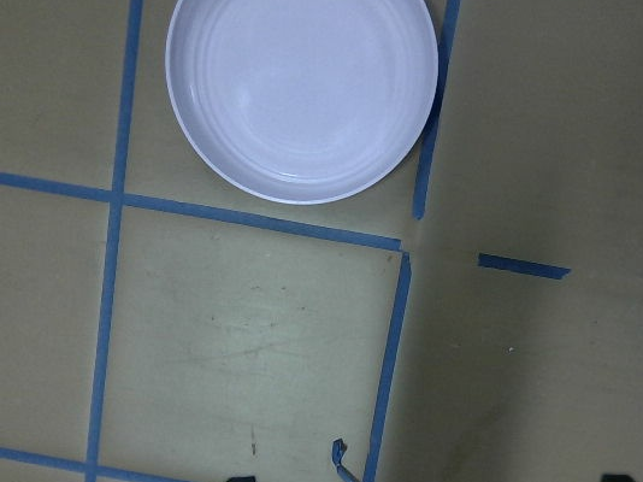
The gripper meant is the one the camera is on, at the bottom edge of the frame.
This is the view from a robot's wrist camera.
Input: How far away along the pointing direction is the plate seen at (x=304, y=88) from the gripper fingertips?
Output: 28.7 centimeters more.
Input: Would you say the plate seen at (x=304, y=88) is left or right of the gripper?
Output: Confirmed: left.
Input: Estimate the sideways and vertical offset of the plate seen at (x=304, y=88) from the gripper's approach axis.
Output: Move 7.8 centimeters left and 17.6 centimeters up.
